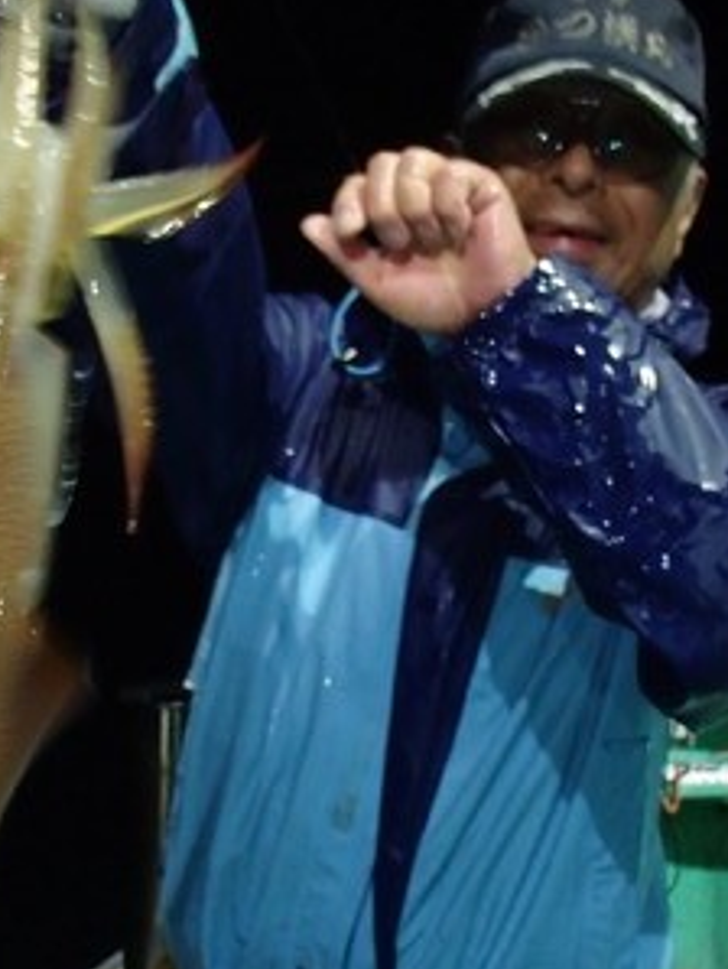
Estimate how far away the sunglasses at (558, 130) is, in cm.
97.8
